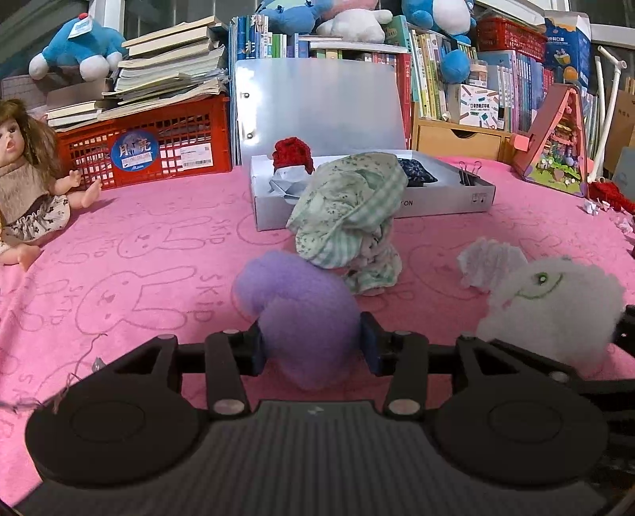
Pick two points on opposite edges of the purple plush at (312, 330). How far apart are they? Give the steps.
Actual span ≈ 7.2 cm
Opposite edges: (269, 251), (340, 380)
Span in the image = sqrt((340 - 269)^2 + (380 - 251)^2) = 147 px
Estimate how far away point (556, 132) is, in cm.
45.3
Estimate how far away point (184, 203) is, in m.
0.370
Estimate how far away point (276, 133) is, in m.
0.486
